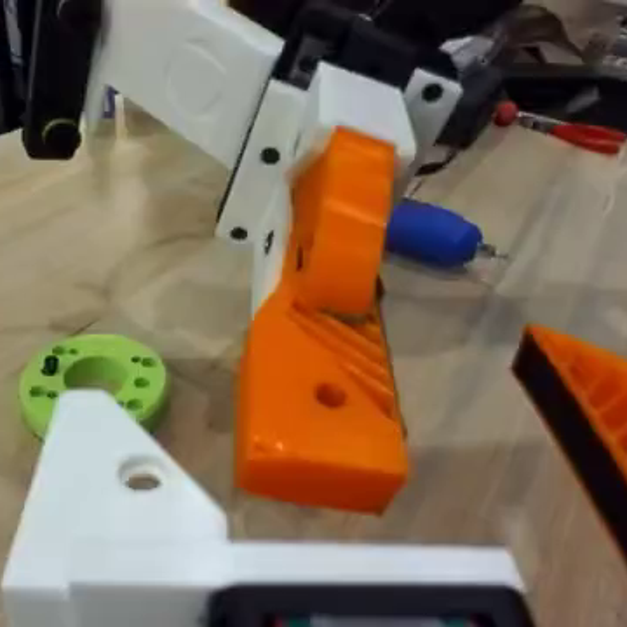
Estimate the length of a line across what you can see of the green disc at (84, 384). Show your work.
Actual span ~ 8.6 cm
Opposite edges: (20, 389), (166, 378)
Span in the image = sqrt((166 - 20)**2 + (389 - 378)**2) = 146 px
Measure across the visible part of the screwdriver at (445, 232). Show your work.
Actual span ~ 4.4 cm
Opposite edges: (435, 265), (452, 213)
Span in the image = sqrt((452 - 435)**2 + (265 - 213)**2) = 55 px
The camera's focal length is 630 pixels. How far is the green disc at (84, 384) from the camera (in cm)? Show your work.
Depth = focal length * actual span / span in the image = 630 * 8.6 / 146 = 37.1 cm
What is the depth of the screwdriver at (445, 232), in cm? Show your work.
Depth = focal length * actual span / span in the image = 630 * 4.4 / 55 = 50.4 cm
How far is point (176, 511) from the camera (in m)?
0.11
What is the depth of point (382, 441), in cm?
15.1
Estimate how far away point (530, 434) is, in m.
0.40
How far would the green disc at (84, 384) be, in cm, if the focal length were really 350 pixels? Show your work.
Depth = focal length * actual span / span in the image = 350 * 8.6 / 146 = 20.6 cm
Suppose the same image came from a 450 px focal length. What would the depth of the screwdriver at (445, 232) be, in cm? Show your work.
Depth = focal length * actual span / span in the image = 450 * 4.4 / 55 = 36.0 cm
